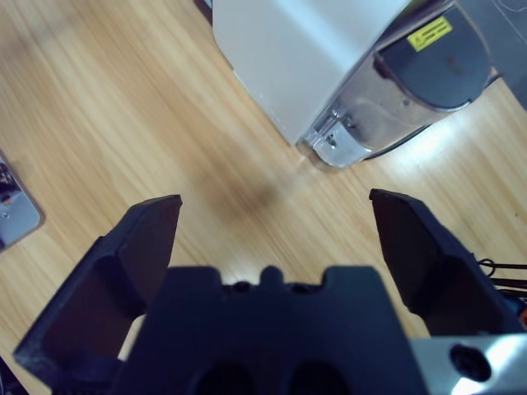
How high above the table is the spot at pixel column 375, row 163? ~0.000 meters
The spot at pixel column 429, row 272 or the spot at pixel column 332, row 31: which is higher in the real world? The spot at pixel column 429, row 272
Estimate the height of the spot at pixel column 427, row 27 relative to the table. ~0.167 meters
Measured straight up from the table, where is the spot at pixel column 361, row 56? ~0.157 meters
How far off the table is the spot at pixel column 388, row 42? ~0.166 meters
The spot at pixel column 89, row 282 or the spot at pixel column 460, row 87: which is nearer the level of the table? The spot at pixel column 460, row 87
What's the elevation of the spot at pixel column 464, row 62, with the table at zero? ~0.167 meters
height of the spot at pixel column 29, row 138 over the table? ~0.000 meters
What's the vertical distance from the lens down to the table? ~0.291 meters
